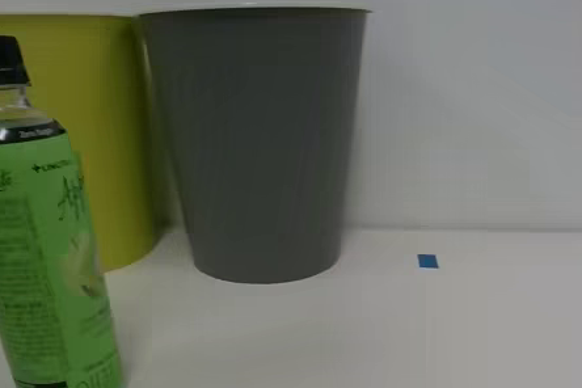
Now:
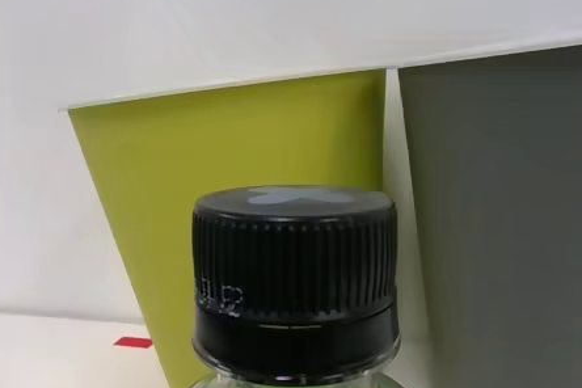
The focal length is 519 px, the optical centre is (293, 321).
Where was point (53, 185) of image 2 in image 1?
out of view
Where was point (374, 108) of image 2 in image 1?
[130, 41]
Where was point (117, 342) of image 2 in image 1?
out of view
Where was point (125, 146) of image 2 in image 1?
out of view
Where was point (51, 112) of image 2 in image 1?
out of view
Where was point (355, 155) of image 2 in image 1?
[118, 70]
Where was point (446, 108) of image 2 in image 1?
[157, 39]
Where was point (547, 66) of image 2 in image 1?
[194, 18]
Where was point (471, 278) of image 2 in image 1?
[184, 142]
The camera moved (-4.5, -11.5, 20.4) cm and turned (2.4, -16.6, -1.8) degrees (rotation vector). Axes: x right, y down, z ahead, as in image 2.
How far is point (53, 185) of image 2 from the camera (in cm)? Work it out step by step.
Match in image 1: out of view, so can't triangulate
Depth by eye ≈ 53.7 cm
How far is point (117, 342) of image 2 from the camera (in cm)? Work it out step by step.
Match in image 1: out of view, so can't triangulate
Depth by eye ≈ 54.3 cm
